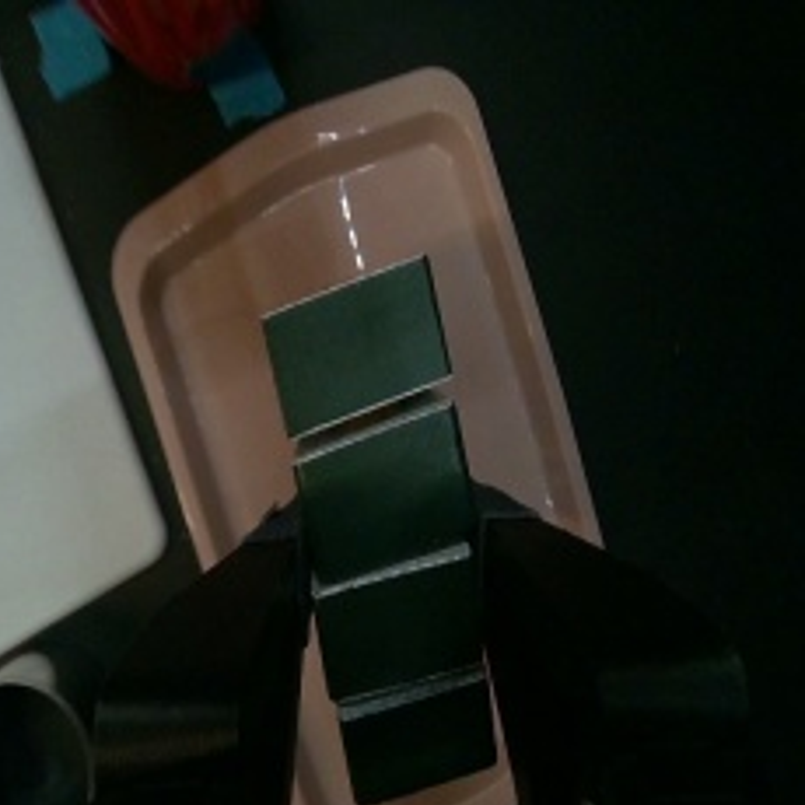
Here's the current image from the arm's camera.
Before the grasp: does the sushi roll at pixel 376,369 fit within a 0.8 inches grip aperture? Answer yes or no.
No.

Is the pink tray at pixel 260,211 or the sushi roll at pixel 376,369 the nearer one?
The sushi roll sits closer.

